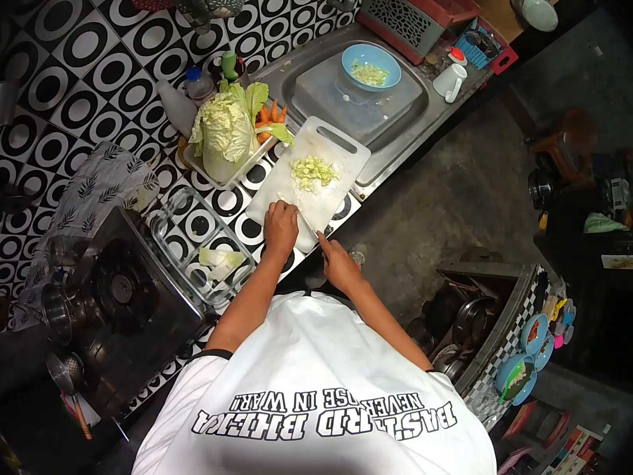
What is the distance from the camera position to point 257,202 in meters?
0.603

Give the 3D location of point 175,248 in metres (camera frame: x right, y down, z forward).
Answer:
(-0.370, 0.029, 0.568)

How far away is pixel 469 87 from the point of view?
0.688 meters

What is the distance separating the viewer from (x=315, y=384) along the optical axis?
22.2 cm

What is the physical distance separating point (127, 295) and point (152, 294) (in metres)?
0.083

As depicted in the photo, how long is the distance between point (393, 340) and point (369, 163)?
0.452m

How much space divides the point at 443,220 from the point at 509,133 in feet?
3.730

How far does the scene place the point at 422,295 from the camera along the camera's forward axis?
4.846 feet

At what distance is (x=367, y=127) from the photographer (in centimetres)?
60.8

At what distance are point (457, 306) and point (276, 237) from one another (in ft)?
4.301

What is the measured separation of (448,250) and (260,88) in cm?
155.0

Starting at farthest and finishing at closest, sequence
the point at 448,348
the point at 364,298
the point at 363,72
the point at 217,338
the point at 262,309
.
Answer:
the point at 448,348
the point at 363,72
the point at 364,298
the point at 262,309
the point at 217,338

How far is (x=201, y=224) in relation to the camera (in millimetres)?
582

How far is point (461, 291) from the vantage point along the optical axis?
1.329 m

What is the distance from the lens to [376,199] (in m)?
1.476

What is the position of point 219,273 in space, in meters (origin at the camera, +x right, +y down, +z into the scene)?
(-0.247, 0.091, 0.584)

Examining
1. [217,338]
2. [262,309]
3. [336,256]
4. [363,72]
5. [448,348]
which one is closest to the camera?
[217,338]

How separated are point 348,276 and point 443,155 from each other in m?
1.491

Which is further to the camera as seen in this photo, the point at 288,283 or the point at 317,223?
the point at 288,283

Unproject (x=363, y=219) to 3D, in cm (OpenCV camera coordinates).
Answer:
(29.2, -11.1, 149.2)

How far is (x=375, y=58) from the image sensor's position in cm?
58.0

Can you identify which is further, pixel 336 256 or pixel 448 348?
pixel 448 348

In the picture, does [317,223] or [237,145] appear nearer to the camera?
[237,145]
